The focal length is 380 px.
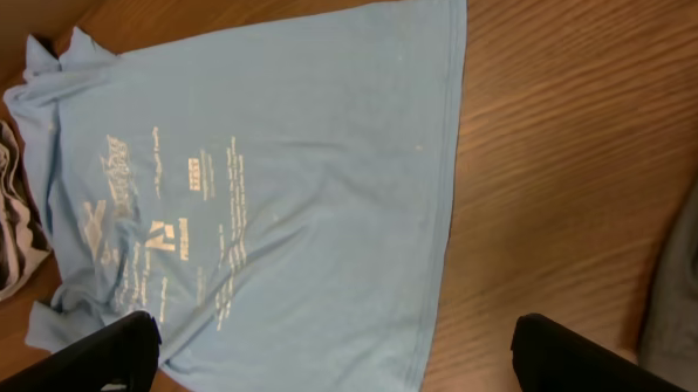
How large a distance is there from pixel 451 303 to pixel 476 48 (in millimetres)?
256

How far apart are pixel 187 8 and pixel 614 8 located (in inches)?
18.23

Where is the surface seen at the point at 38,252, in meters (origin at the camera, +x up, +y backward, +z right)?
(-0.085, -0.554, -0.472)

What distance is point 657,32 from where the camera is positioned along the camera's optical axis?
328 millimetres

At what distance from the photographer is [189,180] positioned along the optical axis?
486 millimetres

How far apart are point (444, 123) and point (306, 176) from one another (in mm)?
161

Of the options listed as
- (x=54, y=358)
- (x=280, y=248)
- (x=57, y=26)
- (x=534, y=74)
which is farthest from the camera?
(x=57, y=26)

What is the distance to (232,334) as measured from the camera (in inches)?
18.88

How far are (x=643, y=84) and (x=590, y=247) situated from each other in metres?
0.148

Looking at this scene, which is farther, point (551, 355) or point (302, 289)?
point (302, 289)

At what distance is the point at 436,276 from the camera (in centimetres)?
39.8

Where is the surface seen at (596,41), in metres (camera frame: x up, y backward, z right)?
(0.137, -0.341, 0.219)

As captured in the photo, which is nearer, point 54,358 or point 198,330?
point 54,358

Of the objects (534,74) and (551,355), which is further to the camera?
(534,74)

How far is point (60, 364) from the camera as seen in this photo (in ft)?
0.207

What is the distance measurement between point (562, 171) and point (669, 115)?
0.092 meters

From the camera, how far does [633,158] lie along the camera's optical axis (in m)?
0.339

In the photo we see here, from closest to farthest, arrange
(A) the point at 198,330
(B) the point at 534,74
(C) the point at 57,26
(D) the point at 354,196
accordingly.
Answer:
(B) the point at 534,74, (D) the point at 354,196, (A) the point at 198,330, (C) the point at 57,26

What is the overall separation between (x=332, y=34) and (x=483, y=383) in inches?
15.77

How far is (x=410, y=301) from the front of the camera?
0.407 meters

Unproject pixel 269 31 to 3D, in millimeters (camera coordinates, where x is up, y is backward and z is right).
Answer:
(193, -439, -93)

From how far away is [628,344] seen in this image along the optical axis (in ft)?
1.145

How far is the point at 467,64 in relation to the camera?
0.376 meters
